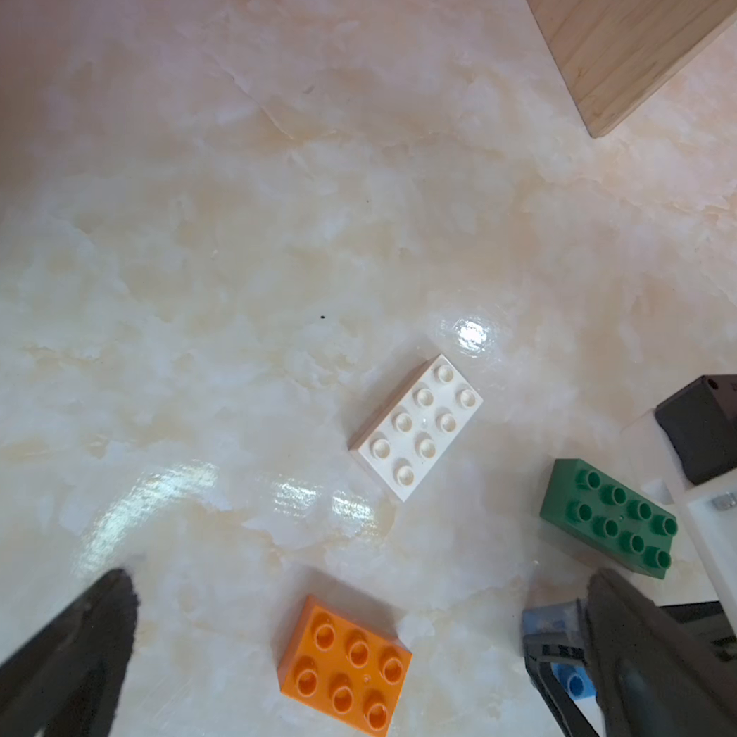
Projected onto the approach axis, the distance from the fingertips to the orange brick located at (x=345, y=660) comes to 5.3 centimetres.
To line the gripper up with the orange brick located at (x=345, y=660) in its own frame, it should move 0.8 centimetres to the left and 11.7 centimetres down.
